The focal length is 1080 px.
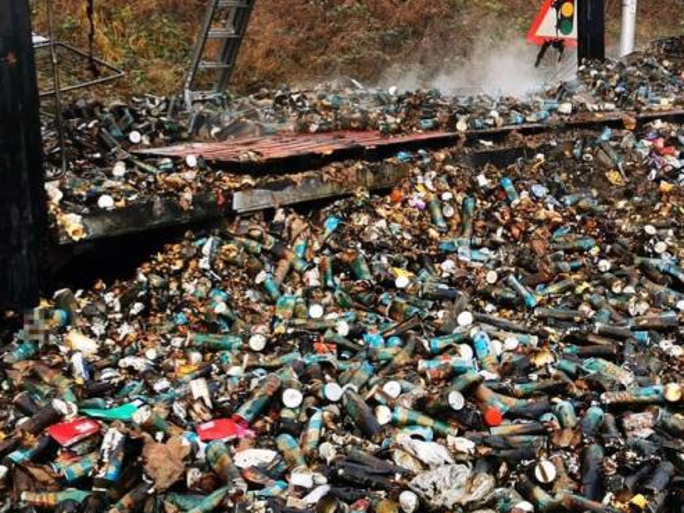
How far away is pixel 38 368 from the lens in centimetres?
594

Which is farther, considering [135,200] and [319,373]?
[135,200]

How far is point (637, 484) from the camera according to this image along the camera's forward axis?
4.41 metres

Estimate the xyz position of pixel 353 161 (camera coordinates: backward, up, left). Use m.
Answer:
(-8.06, 0.70, -0.09)

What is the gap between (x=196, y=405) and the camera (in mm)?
5331

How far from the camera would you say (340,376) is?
5541 millimetres

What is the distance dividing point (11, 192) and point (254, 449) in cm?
240

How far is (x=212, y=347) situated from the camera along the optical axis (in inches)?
242

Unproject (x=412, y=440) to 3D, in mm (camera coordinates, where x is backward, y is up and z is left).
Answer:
(-4781, -811, -316)

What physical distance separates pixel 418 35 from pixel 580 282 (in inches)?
486

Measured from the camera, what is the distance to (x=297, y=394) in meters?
5.18

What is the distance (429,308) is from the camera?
21.9 ft

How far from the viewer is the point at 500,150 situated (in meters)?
8.56

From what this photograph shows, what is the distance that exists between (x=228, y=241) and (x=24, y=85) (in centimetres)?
158

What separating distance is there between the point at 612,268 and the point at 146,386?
3400mm

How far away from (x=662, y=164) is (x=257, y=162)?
3.74 metres

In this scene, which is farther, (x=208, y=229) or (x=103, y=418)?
(x=208, y=229)

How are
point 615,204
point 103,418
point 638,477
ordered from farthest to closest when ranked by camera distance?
point 615,204, point 103,418, point 638,477

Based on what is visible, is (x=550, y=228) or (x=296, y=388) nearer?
(x=296, y=388)

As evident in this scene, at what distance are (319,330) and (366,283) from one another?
78cm

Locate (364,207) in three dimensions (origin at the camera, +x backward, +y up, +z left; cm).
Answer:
(-779, 35, -17)

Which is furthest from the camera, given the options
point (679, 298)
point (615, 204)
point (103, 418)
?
point (615, 204)

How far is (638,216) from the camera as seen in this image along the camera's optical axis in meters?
8.36
